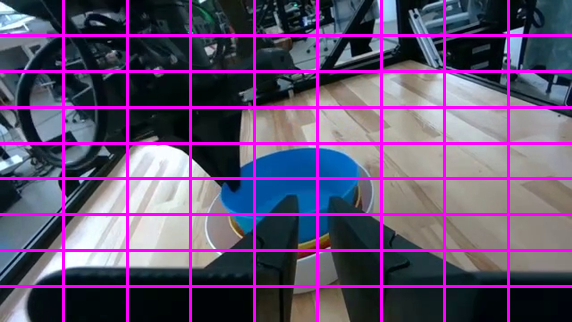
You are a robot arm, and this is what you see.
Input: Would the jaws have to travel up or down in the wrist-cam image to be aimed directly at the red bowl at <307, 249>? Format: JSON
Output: {"estimate": "down"}
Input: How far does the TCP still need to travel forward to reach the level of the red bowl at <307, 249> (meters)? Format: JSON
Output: {"estimate_m": 0.08}
